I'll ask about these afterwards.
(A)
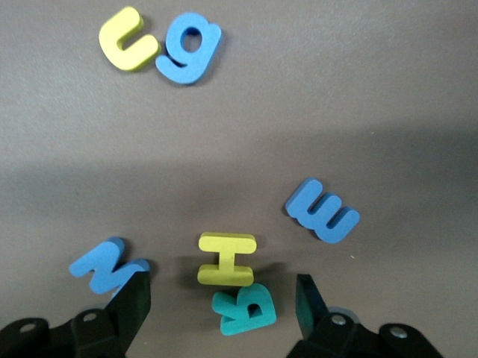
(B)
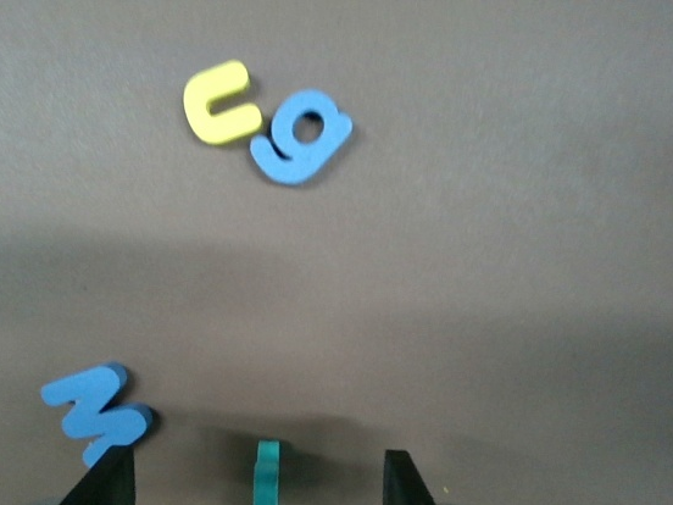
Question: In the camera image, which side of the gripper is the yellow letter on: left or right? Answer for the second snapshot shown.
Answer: Left

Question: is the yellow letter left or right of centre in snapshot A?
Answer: Left

